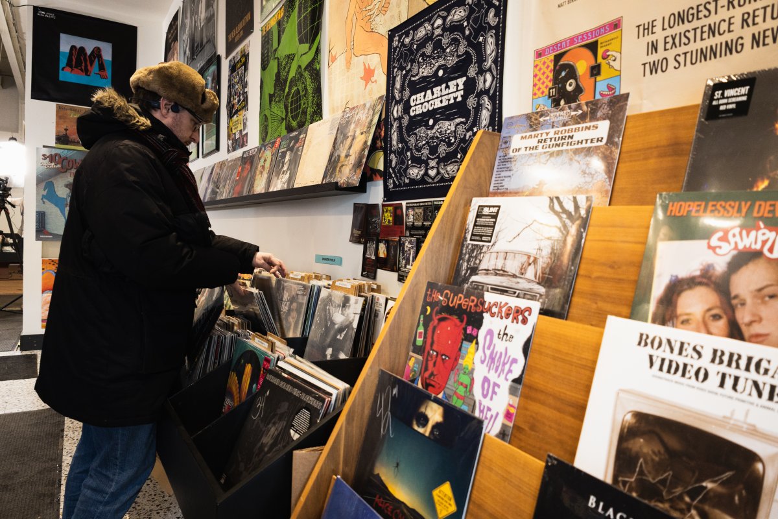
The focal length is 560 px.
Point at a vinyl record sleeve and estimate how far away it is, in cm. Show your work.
Pixel: (524, 248)
Opposite edges: (458, 257), (582, 241)
Size in the image = sqrt((582 - 458)**2 + (257 - 241)**2) = 125 px
Physical size ~ 27.9 cm
Depth = focal length * physical size / size in the image = 560 * 27.9 / 125 = 125.0 cm
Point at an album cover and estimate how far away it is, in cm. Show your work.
Pixel: (473, 351)
Opposite edges: (450, 285), (506, 441)
Size in the image = sqrt((506 - 450)**2 + (441 - 285)**2) = 166 px
Physical size ~ 36.0 cm
Depth = focal length * physical size / size in the image = 560 * 36.0 / 166 = 121.4 cm
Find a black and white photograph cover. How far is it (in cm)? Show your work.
Pixel: (334, 326)
Opposite edges: (320, 359), (346, 293)
Size in the image = sqrt((346 - 320)**2 + (359 - 293)**2) = 71 px
Physical size ~ 24.9 cm
Depth = focal length * physical size / size in the image = 560 * 24.9 / 71 = 196.4 cm
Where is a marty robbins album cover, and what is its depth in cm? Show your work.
Pixel: (561, 151)
Opposite edges: (493, 176), (623, 128)
Size in the image = sqrt((623 - 493)**2 + (176 - 128)**2) = 139 px
Physical size ~ 32.2 cm
Depth = focal length * physical size / size in the image = 560 * 32.2 / 139 = 129.7 cm
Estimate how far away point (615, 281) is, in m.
1.085
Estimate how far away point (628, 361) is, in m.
0.960
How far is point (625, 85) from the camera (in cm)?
132.3
